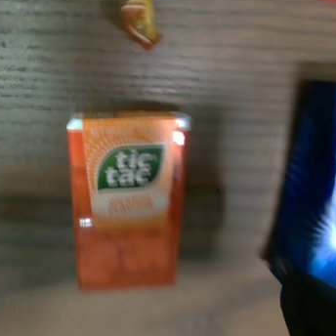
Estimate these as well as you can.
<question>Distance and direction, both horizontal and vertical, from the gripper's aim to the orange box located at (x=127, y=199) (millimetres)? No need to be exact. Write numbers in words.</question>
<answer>right zero millimetres; up twenty millimetres</answer>
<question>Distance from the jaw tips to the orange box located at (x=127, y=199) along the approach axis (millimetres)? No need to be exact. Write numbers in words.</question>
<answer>eighteen millimetres</answer>
